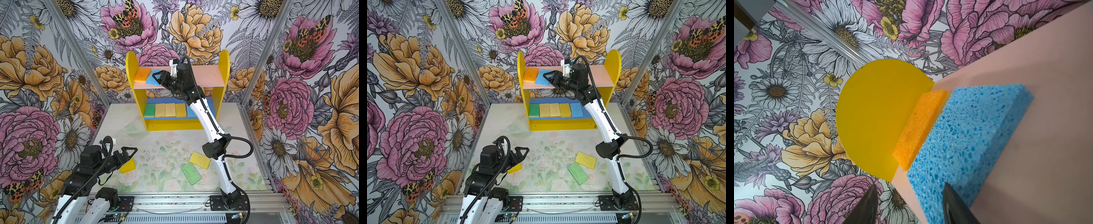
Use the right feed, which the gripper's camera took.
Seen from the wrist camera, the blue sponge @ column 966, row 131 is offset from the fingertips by 0.051 m to the right.
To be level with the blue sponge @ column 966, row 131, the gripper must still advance 0.030 m.
